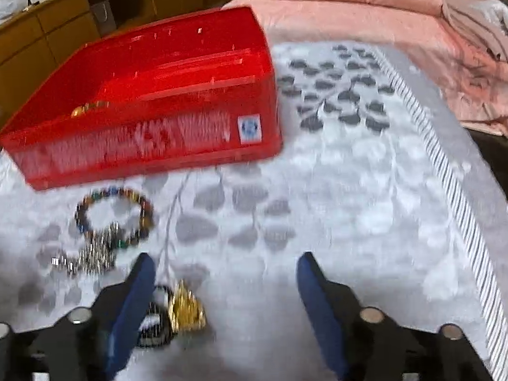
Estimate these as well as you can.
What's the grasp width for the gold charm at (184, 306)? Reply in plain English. About 0.018m.
